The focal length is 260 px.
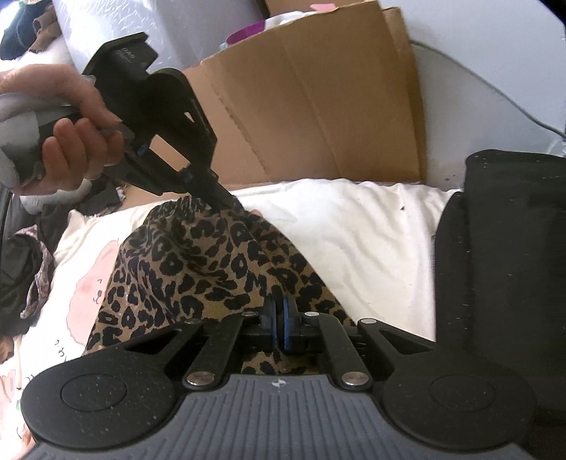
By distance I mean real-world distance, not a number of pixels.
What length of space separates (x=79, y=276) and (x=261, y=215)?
378 mm

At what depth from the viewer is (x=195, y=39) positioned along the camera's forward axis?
401 millimetres

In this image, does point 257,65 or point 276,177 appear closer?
point 257,65

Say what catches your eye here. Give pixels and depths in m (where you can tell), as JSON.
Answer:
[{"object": "black fabric block", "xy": [503, 254], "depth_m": 0.131}, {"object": "white sheet", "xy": [353, 226], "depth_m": 0.248}, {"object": "leopard garment", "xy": [198, 268]}]

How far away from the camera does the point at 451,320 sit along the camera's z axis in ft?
0.469

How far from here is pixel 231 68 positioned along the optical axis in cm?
27.7

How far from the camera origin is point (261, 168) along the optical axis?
0.409 metres

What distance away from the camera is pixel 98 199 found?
626 millimetres

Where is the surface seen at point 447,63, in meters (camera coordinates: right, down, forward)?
(0.175, -0.184, 0.182)

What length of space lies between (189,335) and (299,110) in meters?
0.294

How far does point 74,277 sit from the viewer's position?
39.5 centimetres

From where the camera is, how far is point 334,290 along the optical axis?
0.206 meters

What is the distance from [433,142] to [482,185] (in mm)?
104

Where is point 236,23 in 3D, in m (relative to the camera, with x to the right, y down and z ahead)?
(-0.098, -0.507, 0.451)

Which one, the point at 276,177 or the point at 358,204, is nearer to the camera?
the point at 358,204

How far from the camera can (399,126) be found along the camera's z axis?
0.817 ft

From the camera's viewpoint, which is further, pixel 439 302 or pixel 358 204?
pixel 358 204

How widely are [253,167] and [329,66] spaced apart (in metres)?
0.219
